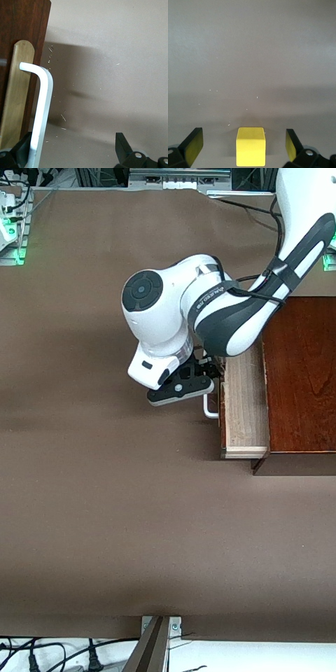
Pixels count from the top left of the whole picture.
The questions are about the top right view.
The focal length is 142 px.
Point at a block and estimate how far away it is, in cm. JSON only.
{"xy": [250, 145], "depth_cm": 23.3}
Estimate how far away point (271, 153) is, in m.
0.29
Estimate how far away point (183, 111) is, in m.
0.27
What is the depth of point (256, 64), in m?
0.27
